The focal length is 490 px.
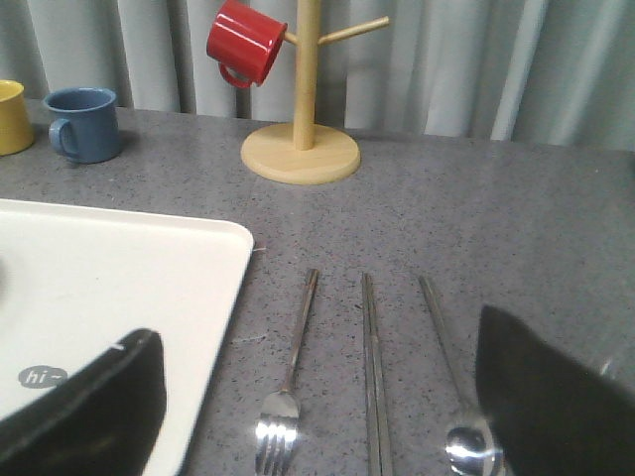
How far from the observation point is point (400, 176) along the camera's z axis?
582 mm

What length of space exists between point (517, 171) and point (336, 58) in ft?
0.916

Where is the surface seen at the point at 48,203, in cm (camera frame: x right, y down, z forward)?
(-25.6, -2.2, 47.4)

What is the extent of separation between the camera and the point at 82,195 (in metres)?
0.510

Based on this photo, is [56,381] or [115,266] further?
[115,266]

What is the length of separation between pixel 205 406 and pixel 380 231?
24.4 centimetres

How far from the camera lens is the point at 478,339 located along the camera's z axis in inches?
4.63

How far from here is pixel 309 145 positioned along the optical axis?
601mm

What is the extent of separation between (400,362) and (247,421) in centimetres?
11.6

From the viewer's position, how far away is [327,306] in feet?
1.305

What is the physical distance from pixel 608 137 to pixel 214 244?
56.5cm

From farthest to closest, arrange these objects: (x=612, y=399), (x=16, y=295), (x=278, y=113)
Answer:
(x=278, y=113)
(x=16, y=295)
(x=612, y=399)

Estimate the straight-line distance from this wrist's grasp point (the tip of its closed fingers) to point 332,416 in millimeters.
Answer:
220

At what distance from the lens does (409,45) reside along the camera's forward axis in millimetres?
639

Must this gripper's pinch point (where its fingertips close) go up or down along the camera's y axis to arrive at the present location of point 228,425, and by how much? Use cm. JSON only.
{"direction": "down", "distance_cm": 9.3}

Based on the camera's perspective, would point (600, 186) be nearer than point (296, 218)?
No

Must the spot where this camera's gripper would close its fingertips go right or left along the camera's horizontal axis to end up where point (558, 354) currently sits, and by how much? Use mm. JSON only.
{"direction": "right", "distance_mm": 44}

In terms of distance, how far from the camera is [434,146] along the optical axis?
2.145ft

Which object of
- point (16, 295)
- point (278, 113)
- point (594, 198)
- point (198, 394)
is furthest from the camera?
point (278, 113)

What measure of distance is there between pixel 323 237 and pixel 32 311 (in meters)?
0.251

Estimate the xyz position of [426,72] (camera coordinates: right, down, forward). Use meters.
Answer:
(0.149, -0.205, 0.654)

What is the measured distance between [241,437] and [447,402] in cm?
13.8

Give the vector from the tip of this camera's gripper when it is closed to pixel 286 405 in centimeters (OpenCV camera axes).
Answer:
(-2.1, 8.5, 20.5)

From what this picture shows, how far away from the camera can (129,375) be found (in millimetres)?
97

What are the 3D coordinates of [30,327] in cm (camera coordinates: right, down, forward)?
(-20.9, 7.4, 36.2)

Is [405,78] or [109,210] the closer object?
[109,210]

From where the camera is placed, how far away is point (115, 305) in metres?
0.384
